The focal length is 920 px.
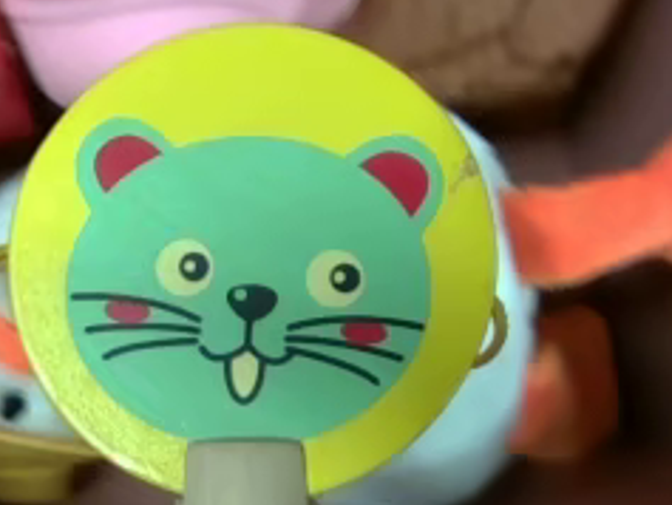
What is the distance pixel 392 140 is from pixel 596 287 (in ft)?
0.427

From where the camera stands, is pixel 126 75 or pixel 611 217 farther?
pixel 611 217

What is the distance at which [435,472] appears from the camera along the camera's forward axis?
6.09 inches

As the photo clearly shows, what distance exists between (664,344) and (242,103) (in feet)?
0.451

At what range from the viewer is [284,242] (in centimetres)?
8.7

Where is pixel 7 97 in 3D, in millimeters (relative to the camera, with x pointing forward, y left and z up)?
(150, 54, 25)

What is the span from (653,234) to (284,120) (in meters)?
0.093

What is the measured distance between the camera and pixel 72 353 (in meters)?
0.084

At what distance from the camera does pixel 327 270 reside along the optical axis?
3.46 inches

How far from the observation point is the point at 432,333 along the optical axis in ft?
0.292

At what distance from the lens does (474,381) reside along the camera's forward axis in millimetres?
153

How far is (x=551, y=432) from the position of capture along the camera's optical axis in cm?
18.5

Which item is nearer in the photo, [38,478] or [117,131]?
[117,131]

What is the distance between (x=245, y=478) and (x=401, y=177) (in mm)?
32

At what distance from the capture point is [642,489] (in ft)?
0.536

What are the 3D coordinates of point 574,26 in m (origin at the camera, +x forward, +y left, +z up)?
(0.167, -0.041, 0.039)

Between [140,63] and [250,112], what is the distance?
11mm

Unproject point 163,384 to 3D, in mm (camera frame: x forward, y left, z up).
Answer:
(85, 16, -12)

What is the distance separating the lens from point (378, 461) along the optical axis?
0.088 metres
